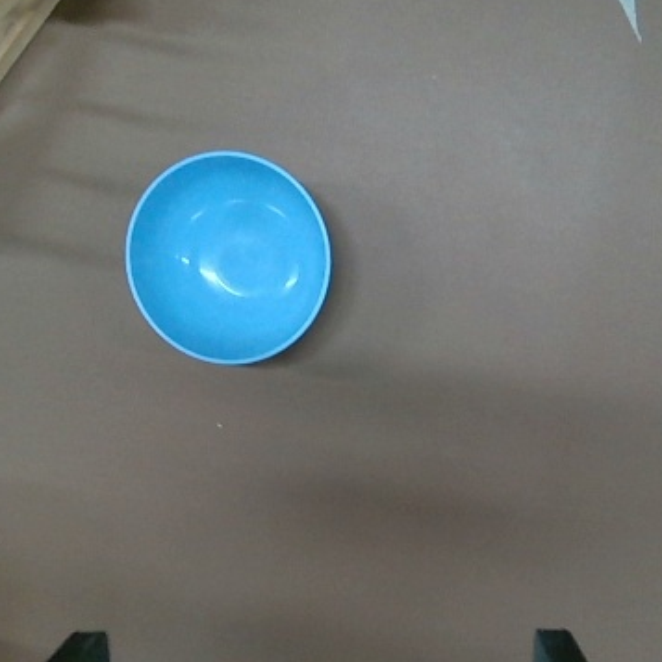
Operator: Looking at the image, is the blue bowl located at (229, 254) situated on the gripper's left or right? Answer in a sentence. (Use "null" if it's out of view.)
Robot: The lateral correction needed for the blue bowl located at (229, 254) is to the left.
